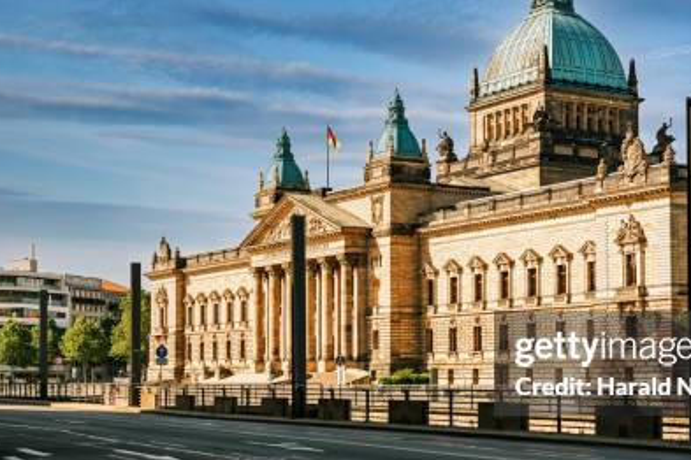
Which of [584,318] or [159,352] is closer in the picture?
[584,318]

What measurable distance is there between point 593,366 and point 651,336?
1.77m

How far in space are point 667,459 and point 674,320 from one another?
12424 millimetres

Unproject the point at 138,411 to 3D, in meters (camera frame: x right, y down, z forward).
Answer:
(-10.88, 9.55, 76.29)

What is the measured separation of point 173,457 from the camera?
109ft

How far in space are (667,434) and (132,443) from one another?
15.0 metres

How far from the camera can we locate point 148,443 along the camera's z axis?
3960cm

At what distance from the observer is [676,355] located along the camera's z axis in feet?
120

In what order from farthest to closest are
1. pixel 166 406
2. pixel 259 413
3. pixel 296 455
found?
pixel 166 406 > pixel 259 413 > pixel 296 455

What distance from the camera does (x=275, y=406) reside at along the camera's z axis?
204ft

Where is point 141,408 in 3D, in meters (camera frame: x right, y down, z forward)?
(-11.08, 9.70, 79.04)

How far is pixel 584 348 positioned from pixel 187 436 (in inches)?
500

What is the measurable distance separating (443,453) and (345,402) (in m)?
22.5

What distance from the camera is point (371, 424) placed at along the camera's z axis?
50.6 m

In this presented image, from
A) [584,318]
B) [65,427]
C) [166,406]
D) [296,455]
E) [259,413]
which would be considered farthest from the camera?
[166,406]

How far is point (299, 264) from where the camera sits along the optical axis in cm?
5919

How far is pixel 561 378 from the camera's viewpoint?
1573 inches

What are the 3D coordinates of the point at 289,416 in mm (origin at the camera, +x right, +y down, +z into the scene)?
(-2341, 7800, 60331)

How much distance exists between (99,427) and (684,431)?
72.2ft

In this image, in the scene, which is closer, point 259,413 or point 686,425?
point 686,425

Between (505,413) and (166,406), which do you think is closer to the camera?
(505,413)

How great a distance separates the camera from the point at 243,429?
4984 cm

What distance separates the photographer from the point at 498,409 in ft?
144
